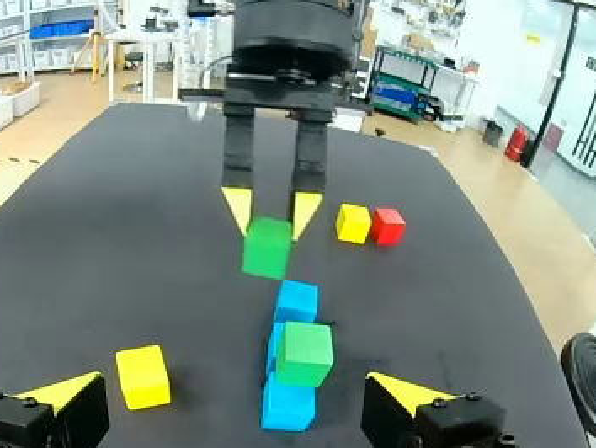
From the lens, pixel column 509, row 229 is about 2307 mm away.
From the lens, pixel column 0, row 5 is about 2755 mm away.
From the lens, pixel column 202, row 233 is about 359 mm away.
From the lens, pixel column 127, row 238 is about 327 mm away.
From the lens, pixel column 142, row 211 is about 368 mm away.
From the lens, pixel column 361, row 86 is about 3701 mm away.
